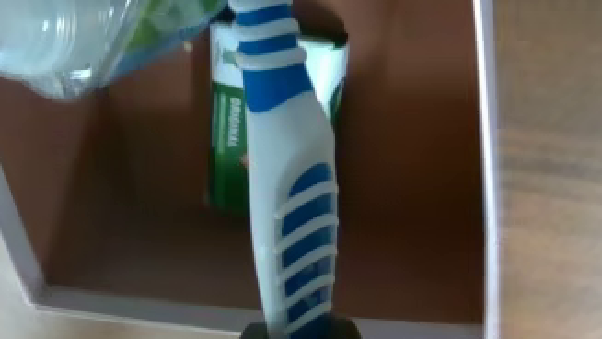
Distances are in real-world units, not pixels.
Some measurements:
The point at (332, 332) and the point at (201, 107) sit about 21.9 centimeters from each other.
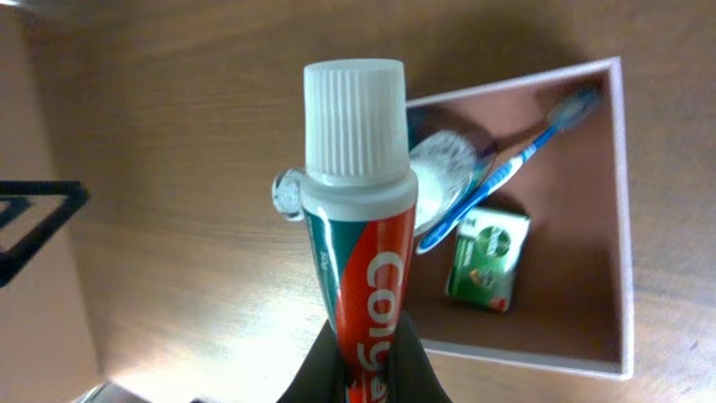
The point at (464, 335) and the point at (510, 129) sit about 17.7 centimeters from each other.
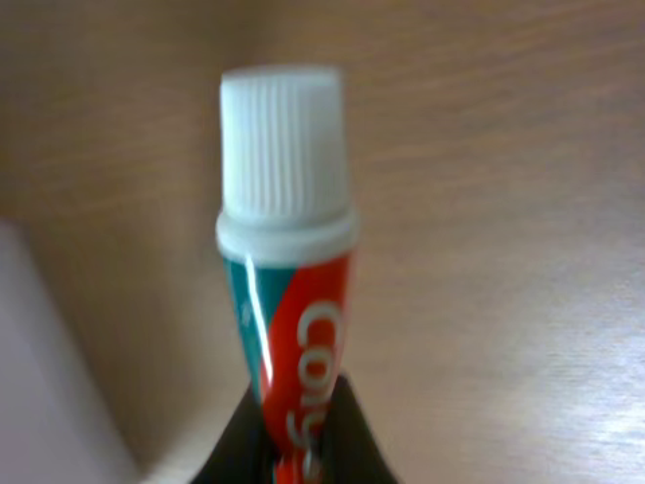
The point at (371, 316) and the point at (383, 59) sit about 9.3 centimeters from each other.
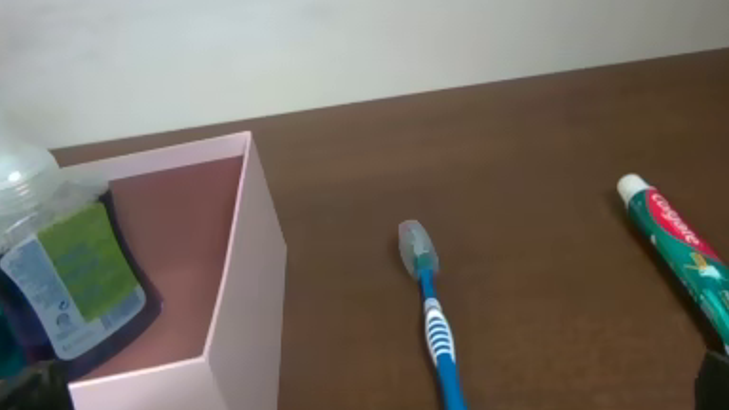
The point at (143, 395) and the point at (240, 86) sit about 44.3 centimeters from each other.
